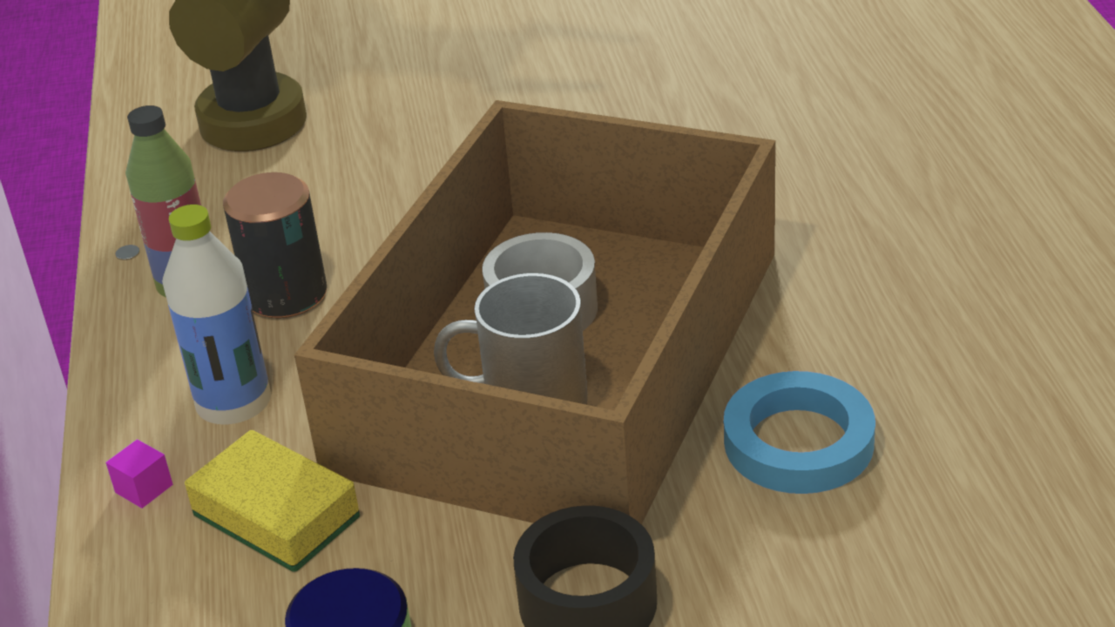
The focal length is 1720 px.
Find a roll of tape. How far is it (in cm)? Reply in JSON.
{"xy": [799, 465], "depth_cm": 128.6}
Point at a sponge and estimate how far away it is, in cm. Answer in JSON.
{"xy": [273, 500], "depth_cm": 127.9}
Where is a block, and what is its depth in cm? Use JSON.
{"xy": [139, 473], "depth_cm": 131.9}
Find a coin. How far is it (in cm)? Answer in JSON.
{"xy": [127, 252], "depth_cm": 161.1}
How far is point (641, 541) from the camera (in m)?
1.201
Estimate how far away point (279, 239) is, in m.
1.463
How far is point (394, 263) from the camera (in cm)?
138.9
